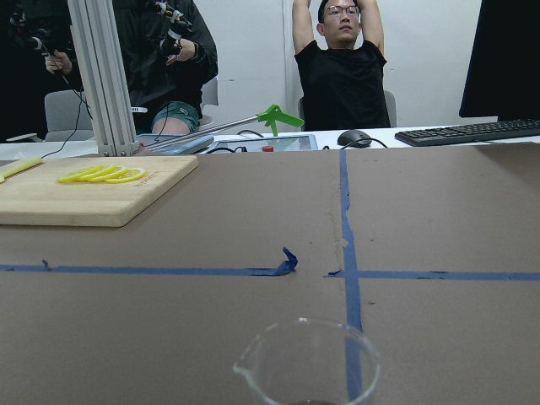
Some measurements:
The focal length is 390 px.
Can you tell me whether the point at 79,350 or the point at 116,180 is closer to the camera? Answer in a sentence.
The closer one is the point at 79,350.
